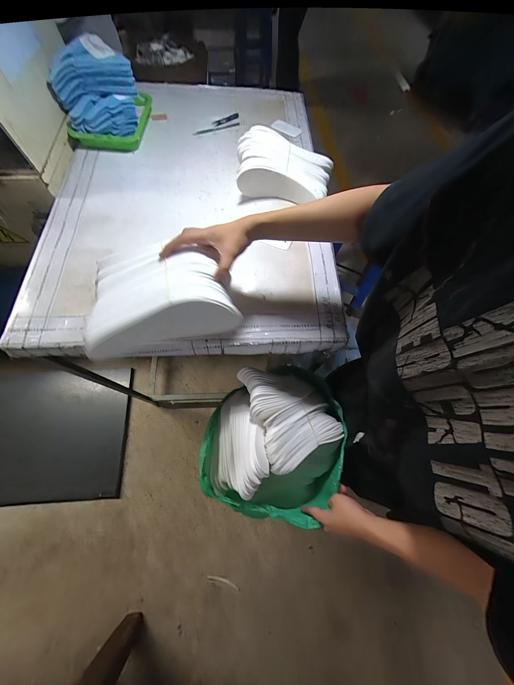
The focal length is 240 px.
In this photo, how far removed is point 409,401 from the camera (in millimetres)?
314

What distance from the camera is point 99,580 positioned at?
1.024 metres

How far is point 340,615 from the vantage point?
101.9 cm

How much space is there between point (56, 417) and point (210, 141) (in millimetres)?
1415

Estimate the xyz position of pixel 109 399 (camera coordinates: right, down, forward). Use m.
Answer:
(-0.781, 0.301, 1.281)

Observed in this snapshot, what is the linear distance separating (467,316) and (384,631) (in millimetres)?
1461

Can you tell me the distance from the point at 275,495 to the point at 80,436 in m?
1.101

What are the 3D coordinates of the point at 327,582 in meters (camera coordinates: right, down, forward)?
(0.313, 1.066, 1.073)

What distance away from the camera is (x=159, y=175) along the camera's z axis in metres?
0.726

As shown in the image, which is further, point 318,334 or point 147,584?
point 147,584

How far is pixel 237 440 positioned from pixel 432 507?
0.381 m

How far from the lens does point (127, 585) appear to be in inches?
40.35

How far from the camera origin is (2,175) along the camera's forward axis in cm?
61.2

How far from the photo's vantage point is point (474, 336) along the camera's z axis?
228mm

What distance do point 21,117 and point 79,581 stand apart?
1.612 meters

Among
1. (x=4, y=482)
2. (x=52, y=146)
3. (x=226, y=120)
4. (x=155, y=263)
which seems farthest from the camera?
(x=4, y=482)

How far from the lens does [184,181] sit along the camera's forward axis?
711 mm

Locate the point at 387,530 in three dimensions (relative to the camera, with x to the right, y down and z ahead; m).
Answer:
(0.213, 0.307, 0.394)

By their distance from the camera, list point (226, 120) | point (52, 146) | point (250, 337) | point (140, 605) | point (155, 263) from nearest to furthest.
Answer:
point (155, 263) → point (250, 337) → point (52, 146) → point (226, 120) → point (140, 605)

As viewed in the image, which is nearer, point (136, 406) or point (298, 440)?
point (298, 440)

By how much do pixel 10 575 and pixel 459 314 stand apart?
1799 mm

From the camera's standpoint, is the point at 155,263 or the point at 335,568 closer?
the point at 155,263

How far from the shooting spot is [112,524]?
3.633 feet
